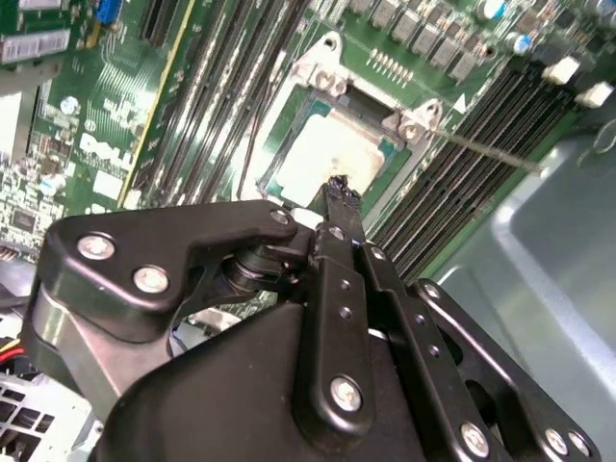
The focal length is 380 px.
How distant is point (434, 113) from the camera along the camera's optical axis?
7.03 inches

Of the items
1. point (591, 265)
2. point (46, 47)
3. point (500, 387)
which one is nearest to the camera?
point (500, 387)

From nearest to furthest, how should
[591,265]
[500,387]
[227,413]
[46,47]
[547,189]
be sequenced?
[227,413] < [500,387] < [46,47] < [591,265] < [547,189]

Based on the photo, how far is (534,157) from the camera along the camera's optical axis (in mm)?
188

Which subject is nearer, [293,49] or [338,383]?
[338,383]

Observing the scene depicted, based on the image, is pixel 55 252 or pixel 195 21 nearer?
pixel 55 252

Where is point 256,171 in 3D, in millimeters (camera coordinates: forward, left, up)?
(192, 25, 29)

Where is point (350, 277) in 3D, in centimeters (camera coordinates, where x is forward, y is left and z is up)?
(10.0, -1.1, -1.3)

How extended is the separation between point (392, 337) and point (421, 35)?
0.126 m

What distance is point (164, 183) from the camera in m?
0.193

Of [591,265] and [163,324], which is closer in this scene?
[163,324]

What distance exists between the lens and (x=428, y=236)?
8.30 inches

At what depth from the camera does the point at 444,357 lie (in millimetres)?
85

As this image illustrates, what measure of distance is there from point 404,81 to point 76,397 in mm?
269

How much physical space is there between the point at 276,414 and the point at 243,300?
5.2 cm

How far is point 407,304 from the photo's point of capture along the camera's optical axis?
0.100 meters

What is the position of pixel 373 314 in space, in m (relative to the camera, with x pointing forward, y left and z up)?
(0.106, -0.019, -0.024)

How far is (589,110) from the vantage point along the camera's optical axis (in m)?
0.177

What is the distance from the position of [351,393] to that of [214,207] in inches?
2.36

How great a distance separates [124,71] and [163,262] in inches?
5.29

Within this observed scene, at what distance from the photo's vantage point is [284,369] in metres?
0.070

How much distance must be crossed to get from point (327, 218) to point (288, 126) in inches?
2.45

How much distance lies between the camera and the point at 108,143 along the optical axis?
188mm
